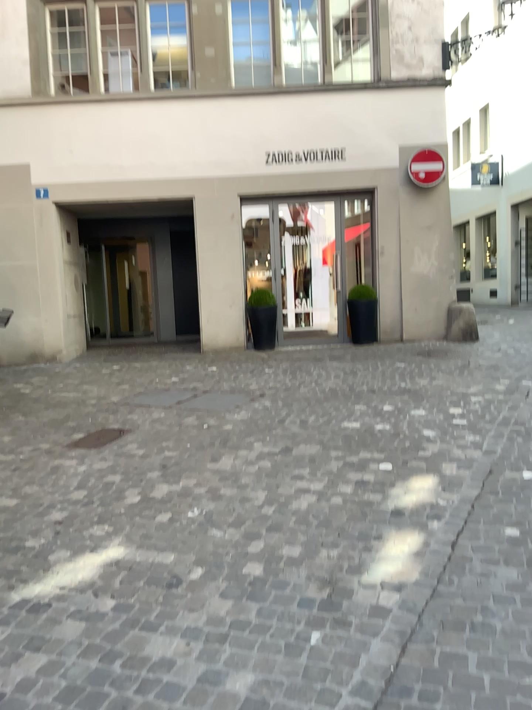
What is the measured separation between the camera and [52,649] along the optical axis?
220cm

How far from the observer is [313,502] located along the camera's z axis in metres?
3.34

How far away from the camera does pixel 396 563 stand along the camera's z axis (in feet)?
8.66

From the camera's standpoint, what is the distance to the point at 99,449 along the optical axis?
14.8 feet

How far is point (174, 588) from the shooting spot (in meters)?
2.55

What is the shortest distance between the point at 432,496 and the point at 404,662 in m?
1.42

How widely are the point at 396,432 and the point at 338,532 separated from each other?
1.69 m

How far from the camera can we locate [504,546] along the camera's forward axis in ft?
8.87

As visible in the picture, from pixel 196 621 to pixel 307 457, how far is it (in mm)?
1880

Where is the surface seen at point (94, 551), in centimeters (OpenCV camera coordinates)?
(-85, 98, 292)

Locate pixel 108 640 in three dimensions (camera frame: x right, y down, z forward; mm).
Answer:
(-597, 1079, 2221)

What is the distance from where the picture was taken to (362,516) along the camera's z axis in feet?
10.3

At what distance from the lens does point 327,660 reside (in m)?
2.04

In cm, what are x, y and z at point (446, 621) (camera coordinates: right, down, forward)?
(67, 100, 221)

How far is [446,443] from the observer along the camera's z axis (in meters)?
4.16

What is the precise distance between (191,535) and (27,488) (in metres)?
1.40

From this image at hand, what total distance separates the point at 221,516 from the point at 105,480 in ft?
3.39
